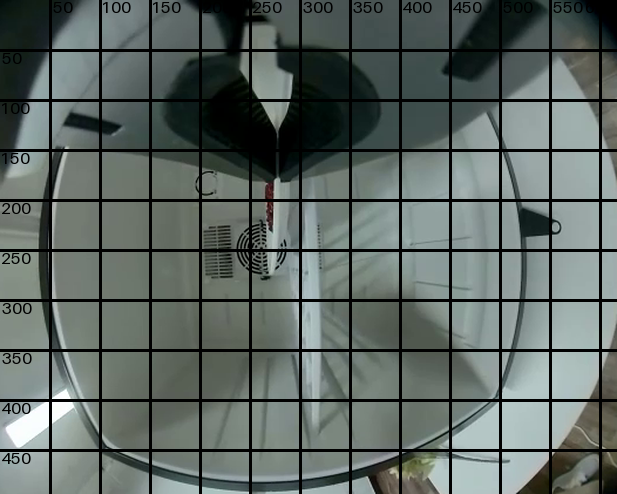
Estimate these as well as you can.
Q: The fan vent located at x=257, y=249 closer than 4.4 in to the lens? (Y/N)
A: N
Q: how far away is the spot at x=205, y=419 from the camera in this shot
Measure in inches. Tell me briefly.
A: Looks like 4.1 in.
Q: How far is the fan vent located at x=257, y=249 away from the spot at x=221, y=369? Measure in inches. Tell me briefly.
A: Around 7.2 in.
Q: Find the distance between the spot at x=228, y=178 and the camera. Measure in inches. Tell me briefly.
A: 10.6 in.
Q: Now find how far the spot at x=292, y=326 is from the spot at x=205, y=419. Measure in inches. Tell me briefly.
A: Straight line: 7.0 in.
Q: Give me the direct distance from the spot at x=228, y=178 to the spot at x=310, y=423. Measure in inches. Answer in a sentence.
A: I'd say 13.4 in.
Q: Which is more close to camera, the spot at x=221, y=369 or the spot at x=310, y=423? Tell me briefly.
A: The spot at x=310, y=423, by the look of it.
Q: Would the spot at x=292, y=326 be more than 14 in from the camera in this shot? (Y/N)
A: N
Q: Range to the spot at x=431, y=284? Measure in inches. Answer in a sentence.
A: The spot at x=431, y=284 sits about 10.0 in away.
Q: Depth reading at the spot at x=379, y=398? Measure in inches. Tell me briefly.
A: 5.5 in, roughly.
